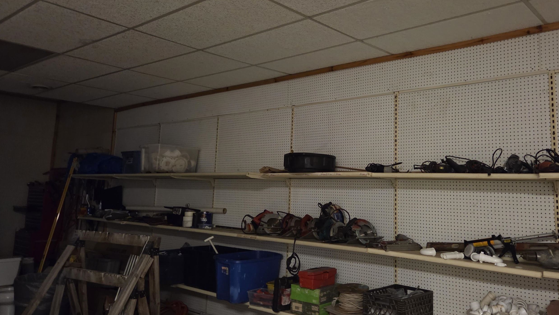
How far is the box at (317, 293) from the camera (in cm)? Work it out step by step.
Edge pixels: (290, 293), (337, 294)
Physical span ~ 40.3 cm
Apparent span = sqrt((337 - 290)**2 + (294 - 293)**2) = 47 px
Focal length ~ 460 px
Distance = focal length * physical span / apparent span = 460 * 40.3 / 47 = 394.4 cm
